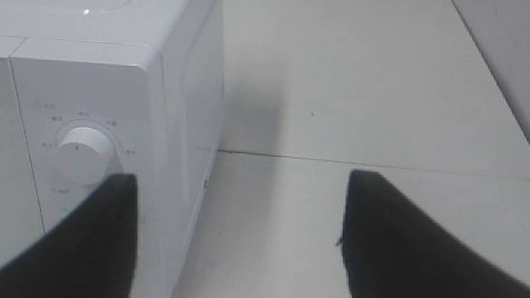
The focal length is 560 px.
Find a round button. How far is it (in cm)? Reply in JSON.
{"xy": [86, 150], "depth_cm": 37.1}
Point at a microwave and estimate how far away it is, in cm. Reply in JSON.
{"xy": [54, 66], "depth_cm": 36.4}
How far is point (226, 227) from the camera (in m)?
0.575
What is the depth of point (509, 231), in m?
0.579
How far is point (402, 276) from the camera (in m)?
0.088
